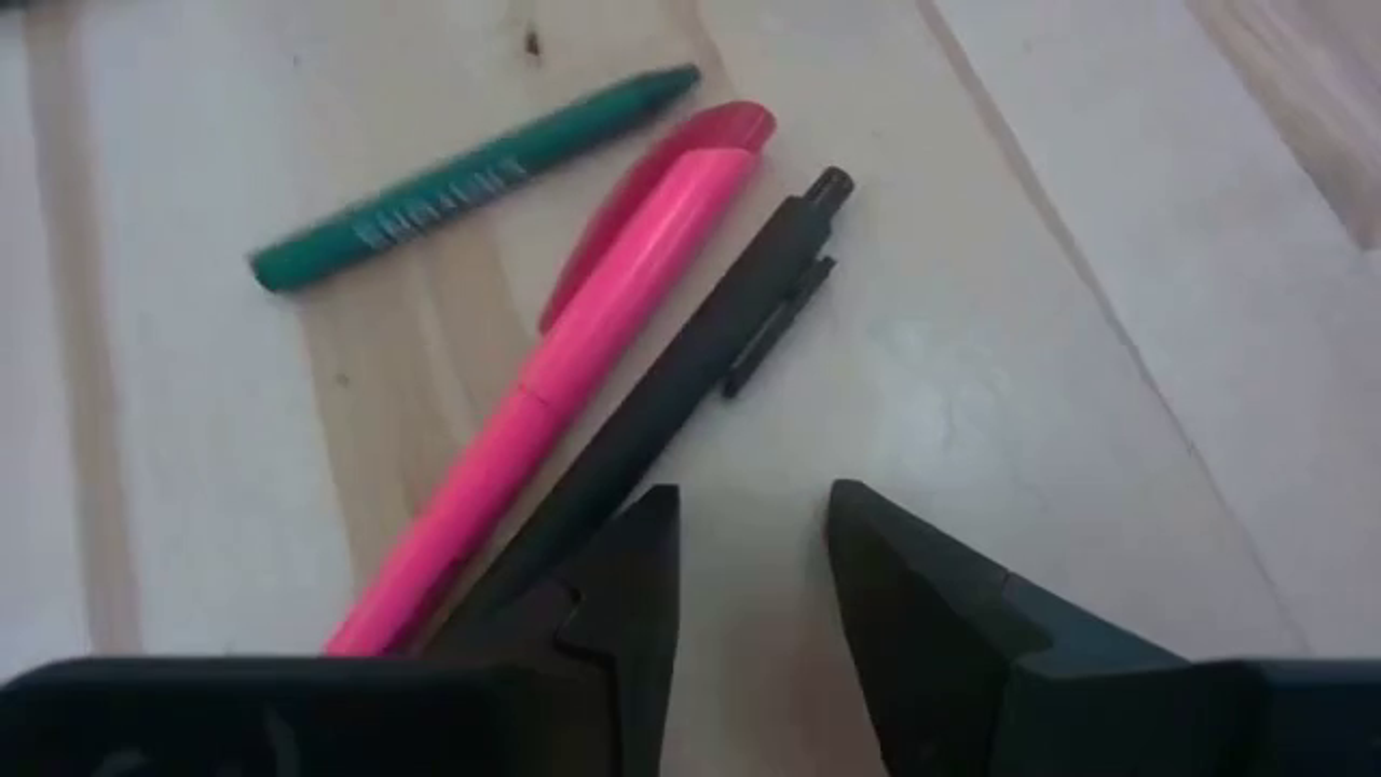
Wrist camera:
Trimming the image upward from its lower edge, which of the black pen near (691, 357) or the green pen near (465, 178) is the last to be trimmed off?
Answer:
the green pen
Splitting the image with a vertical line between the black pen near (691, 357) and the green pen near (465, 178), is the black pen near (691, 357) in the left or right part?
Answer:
right
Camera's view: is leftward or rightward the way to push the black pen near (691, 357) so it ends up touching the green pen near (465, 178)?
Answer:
leftward
